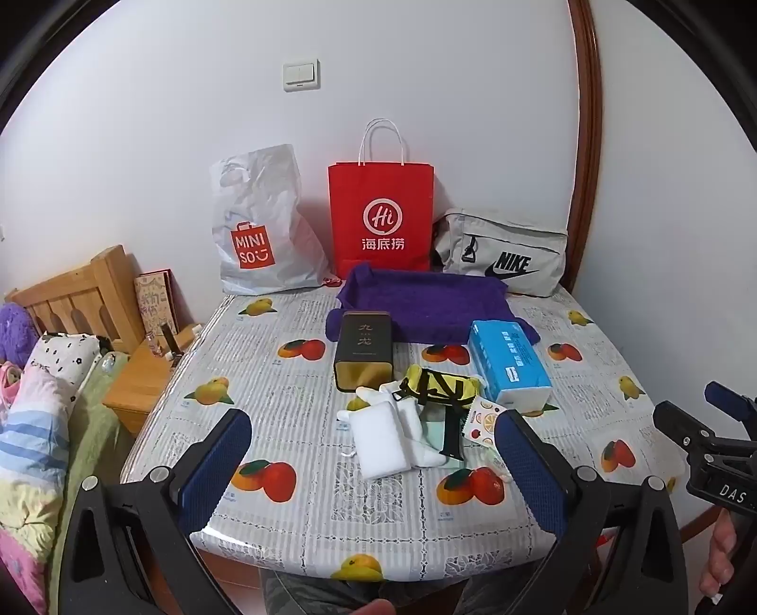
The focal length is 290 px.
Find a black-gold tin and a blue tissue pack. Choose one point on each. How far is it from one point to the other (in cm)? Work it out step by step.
Black-gold tin: at (364, 352), depth ≈ 39.1 cm
Blue tissue pack: at (508, 359), depth ≈ 38.2 cm
Gap across the image ≈ 20.6 cm
Depth gap = 39.1 - 38.2 = 0.9 cm
Total distance = √(gap across the image² + depth gap²) = √(20.6² + 0.9²) = 20.6 cm
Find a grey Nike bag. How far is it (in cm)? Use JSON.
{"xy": [504, 255], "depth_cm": 61.3}
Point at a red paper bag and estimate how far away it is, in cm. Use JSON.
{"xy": [381, 217], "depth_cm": 60.7}
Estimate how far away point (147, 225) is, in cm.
65.5
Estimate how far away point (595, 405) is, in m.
0.367
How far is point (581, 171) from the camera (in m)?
0.601
